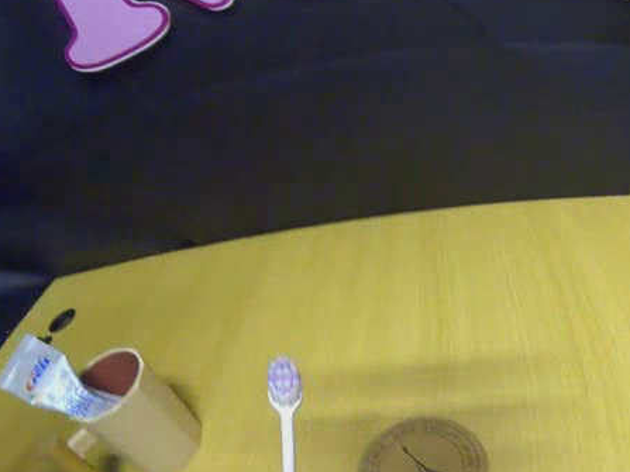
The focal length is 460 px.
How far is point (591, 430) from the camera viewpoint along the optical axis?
0.249 metres

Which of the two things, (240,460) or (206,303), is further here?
(206,303)

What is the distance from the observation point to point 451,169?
19.58 inches

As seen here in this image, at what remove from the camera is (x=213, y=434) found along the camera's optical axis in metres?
0.337

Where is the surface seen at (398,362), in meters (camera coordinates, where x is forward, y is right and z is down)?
(0.358, 0.071, 0.116)

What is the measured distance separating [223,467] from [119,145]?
414 millimetres

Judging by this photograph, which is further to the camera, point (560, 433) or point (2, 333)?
point (2, 333)

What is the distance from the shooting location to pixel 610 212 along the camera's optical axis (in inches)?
18.00

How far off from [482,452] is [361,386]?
11.8 cm

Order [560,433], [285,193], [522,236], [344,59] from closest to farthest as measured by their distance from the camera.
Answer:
[560,433], [344,59], [522,236], [285,193]

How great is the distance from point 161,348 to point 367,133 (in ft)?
1.130

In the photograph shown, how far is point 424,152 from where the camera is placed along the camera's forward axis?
1.593 feet

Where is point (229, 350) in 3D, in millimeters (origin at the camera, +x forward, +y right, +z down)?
(426, -84, 125)

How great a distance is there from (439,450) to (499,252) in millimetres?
254

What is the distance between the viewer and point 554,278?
15.56 inches

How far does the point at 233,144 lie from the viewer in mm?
498

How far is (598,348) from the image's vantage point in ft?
1.015

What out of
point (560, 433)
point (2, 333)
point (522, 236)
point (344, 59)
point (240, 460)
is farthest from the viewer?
point (2, 333)

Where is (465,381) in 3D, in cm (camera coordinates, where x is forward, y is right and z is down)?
(32.2, 12.0, 12.1)

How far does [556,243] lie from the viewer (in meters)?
0.438

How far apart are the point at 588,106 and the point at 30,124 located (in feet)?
2.035

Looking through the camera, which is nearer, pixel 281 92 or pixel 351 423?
pixel 351 423

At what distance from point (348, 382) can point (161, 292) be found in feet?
1.043
